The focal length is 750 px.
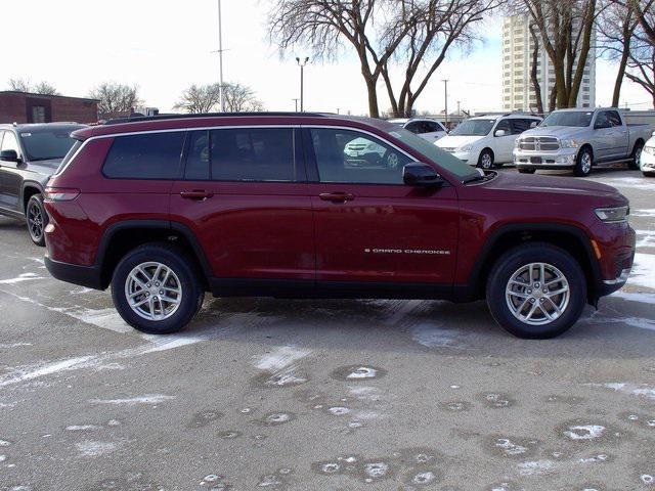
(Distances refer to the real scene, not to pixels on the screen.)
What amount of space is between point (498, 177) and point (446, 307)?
1.35 m

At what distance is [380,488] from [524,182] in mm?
3453

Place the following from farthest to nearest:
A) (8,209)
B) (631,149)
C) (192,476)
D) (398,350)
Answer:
(631,149) > (8,209) > (398,350) > (192,476)

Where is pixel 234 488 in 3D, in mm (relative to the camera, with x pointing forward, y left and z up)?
(3689, 455, -1194)

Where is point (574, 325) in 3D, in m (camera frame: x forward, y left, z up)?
(6.40, -2.11, -0.68)

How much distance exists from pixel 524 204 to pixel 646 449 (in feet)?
7.76

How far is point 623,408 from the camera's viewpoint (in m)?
4.56

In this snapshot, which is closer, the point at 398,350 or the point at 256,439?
the point at 256,439

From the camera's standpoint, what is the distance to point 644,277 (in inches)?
318

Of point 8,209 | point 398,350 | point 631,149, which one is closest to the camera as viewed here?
point 398,350

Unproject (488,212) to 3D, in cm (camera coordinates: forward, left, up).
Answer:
(589, -126, 26)

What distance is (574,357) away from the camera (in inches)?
220

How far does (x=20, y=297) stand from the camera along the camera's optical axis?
799 cm

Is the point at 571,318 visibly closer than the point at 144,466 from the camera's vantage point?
No

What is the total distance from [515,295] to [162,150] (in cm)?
317

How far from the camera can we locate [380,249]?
6016 mm

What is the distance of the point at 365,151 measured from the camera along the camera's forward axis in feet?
20.2

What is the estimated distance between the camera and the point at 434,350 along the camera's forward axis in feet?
19.2

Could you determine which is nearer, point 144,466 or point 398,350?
point 144,466

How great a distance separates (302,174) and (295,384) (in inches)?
71.8

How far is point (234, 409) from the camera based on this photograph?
4703mm

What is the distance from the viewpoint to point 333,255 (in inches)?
240

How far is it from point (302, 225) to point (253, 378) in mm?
1392
